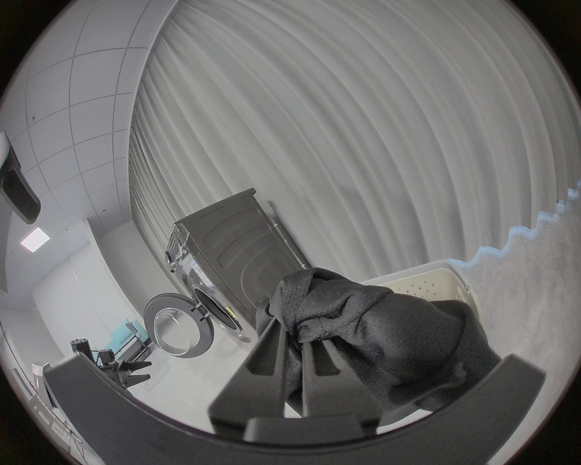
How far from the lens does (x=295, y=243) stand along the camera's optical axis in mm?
909

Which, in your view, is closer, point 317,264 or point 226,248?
point 226,248

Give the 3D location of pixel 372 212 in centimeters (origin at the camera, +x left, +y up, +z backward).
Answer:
(-36.1, 8.8, -64.3)

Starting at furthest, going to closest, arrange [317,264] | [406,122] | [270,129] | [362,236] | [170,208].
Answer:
[170,208]
[317,264]
[362,236]
[270,129]
[406,122]

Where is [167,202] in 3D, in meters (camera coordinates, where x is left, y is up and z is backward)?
(1.363, 0.321, -1.446)

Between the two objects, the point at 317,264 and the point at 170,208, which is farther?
the point at 170,208

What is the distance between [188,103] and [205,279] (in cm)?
119.9

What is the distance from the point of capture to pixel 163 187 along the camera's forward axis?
140.7cm

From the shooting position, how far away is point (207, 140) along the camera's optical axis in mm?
868

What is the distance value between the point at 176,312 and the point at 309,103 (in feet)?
4.15

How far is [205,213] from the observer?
0.52 metres

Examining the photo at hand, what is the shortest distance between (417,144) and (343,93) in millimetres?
360

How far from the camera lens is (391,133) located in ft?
1.55

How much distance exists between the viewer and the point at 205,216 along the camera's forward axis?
0.52 meters

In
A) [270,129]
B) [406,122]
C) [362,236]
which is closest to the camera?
[406,122]

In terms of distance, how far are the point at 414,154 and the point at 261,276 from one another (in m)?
0.78

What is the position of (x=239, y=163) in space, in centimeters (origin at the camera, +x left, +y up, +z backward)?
(30.7, 40.8, -87.2)

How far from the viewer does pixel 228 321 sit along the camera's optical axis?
773 mm

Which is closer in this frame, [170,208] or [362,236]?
[362,236]

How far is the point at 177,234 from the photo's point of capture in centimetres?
43.3

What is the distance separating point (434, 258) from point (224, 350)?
160.6cm

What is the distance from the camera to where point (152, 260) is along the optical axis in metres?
3.32

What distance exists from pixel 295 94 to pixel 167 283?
15.830 ft
